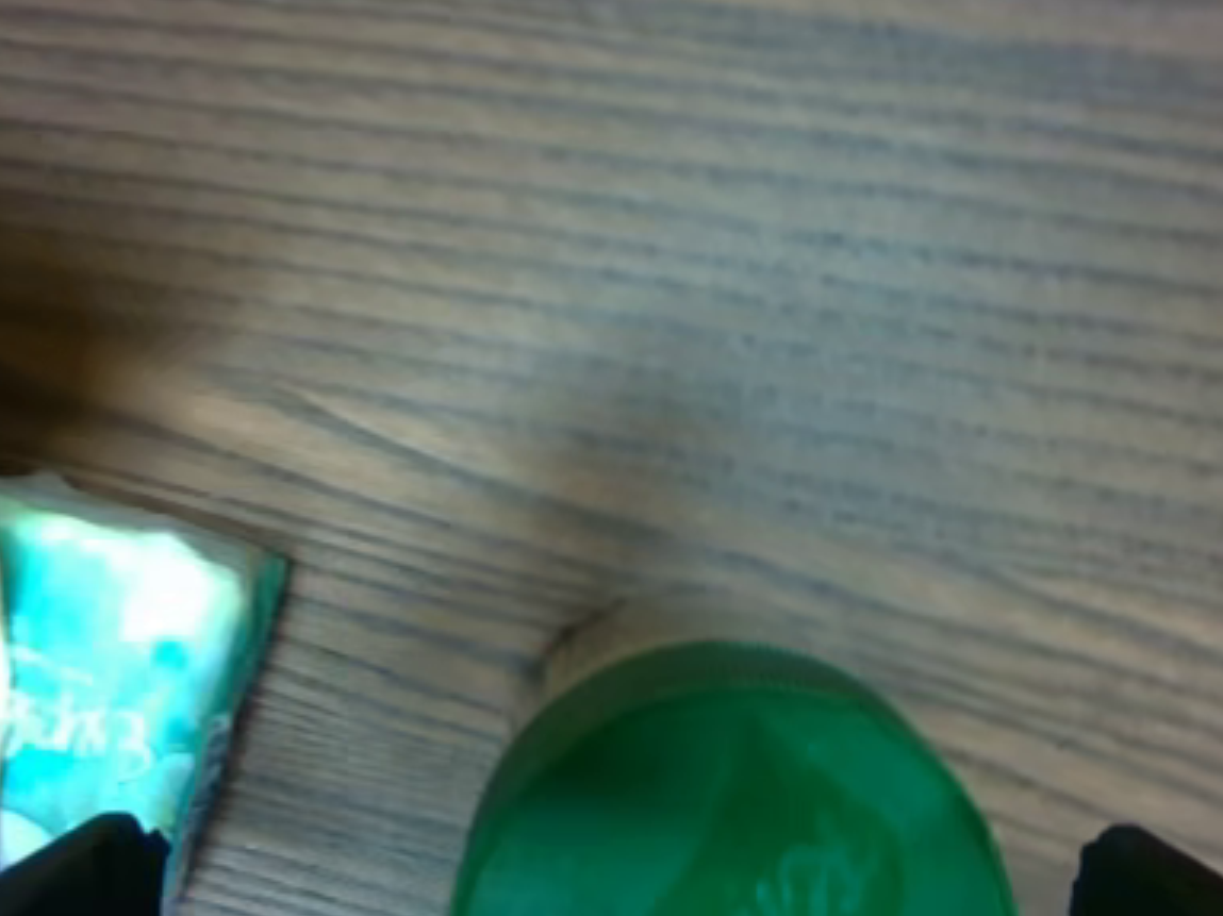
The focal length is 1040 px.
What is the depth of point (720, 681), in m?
0.114
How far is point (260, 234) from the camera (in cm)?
19.6
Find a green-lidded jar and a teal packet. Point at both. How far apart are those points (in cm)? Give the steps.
Green-lidded jar: at (736, 914), depth: about 10.9 cm
Teal packet: at (138, 595), depth: about 16.8 cm
Gap across the image: about 9.6 cm
Depth gap = 16.8 - 10.9 = 5.9 cm
Total distance = sqrt(gap across the image^2 + depth gap^2) = sqrt(9.6^2 + 5.9^2) = 11.3 cm
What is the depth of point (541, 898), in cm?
10.9
